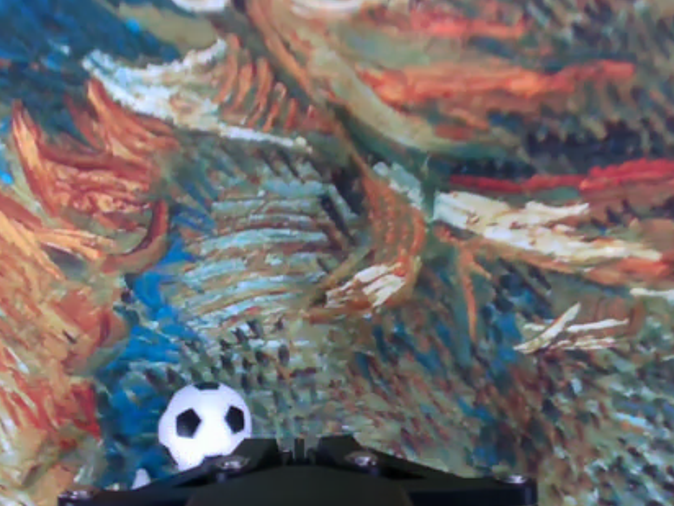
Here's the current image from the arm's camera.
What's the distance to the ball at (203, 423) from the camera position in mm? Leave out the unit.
285
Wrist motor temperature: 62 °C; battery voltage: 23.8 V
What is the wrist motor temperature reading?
62 °C
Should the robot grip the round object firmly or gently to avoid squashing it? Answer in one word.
Gently
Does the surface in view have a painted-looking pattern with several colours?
Yes, it does.
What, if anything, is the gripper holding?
The gripper doesn't appear to be holding anything.
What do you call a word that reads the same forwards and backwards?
A palindrome
